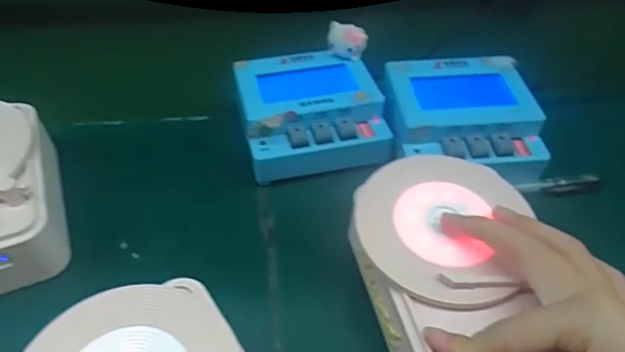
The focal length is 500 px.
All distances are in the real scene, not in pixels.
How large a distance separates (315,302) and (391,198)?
7.8cm

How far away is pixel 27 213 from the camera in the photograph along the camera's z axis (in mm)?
288

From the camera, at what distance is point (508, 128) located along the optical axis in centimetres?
34.8

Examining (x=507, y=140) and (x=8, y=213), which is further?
(x=507, y=140)

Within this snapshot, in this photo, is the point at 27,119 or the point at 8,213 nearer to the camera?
the point at 8,213

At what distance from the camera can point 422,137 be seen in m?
0.349

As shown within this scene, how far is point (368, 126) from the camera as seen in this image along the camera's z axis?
0.363 meters

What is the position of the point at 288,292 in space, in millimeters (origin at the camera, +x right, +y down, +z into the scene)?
(-15, 72, 306)

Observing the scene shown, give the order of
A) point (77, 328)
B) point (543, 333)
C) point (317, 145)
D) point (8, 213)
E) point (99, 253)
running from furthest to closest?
1. point (317, 145)
2. point (99, 253)
3. point (8, 213)
4. point (77, 328)
5. point (543, 333)

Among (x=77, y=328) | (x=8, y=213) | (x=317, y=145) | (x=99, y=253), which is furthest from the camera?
(x=317, y=145)

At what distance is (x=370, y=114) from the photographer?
14.37 inches

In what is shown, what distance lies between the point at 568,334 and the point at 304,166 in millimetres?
202

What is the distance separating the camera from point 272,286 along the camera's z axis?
0.308m

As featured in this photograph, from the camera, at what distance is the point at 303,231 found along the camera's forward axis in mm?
335

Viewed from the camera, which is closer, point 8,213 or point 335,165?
point 8,213

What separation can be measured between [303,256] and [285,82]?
0.136 meters

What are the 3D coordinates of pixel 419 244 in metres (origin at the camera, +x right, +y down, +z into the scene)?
(0.058, 0.038, 0.272)

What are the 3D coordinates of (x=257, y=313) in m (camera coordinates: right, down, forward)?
(-0.033, 0.082, 0.295)

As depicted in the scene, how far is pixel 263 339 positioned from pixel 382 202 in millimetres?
105

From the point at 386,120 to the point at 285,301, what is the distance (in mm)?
154

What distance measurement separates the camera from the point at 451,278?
253 mm

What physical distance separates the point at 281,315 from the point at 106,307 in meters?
0.101

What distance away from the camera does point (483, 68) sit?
38.4 cm
